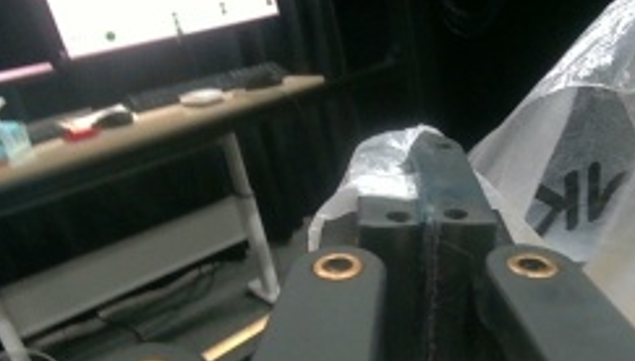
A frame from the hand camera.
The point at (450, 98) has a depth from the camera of 1.50 m.
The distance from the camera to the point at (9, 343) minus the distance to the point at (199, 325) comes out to -0.27 m.
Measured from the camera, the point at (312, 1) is 1.70 m away.
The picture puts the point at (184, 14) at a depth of 1.58 m.
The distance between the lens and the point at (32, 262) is 1.53 m.
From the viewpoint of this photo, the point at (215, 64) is 1.77 m away.
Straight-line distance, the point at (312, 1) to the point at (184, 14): 0.37 m.
